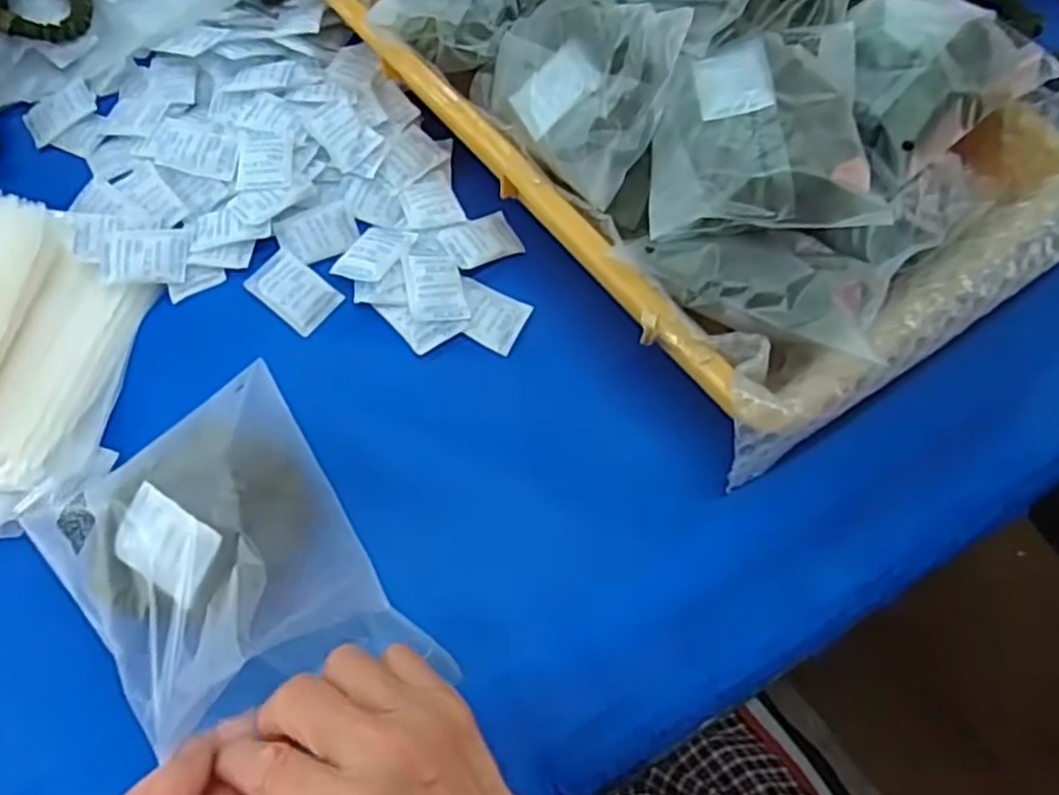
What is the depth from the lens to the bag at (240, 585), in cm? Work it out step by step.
Edge pixels: (256, 360), (457, 681)
Real size parallel to the image plane ≈ 15.8 cm
Size in the image = √((457 − 256)² + (681 − 360)²) = 379 px
Focal length ≈ 730 px
Depth = focal length × real size ÷ size in the image = 730 × 15.8 ÷ 379 = 30.4 cm
